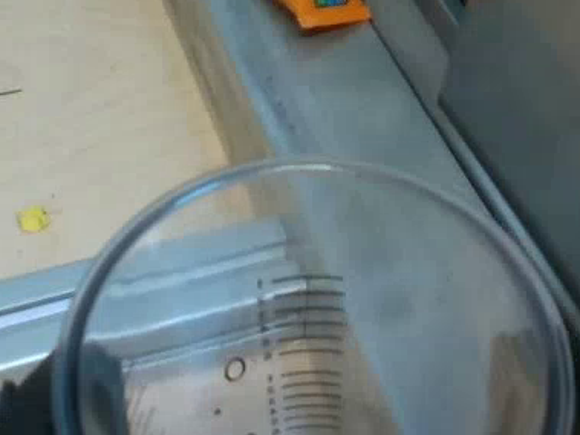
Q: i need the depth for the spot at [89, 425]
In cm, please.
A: 10.5
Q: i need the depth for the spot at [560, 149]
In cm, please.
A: 23.6
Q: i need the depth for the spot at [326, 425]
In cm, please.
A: 15.5
